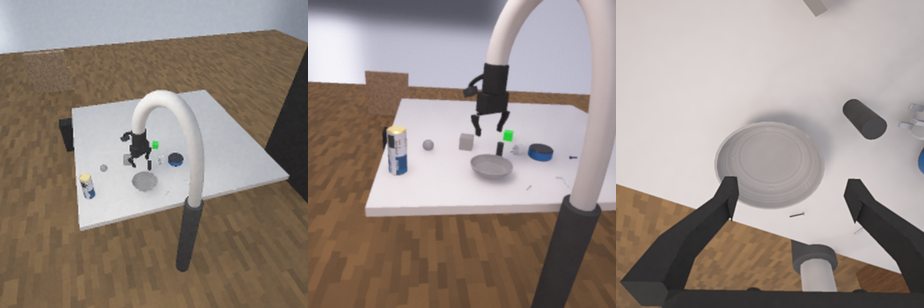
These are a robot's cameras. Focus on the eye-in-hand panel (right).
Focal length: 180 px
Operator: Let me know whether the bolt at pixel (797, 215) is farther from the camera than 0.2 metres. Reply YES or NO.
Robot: YES
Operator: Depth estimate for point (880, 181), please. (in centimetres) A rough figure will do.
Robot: about 26 centimetres
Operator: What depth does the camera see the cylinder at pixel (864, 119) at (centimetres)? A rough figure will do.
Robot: about 16 centimetres
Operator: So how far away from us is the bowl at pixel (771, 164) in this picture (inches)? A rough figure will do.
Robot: about 10 inches
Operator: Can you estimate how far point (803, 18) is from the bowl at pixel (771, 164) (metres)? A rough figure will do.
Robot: about 0.17 metres
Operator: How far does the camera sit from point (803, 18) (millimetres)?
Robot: about 161 millimetres
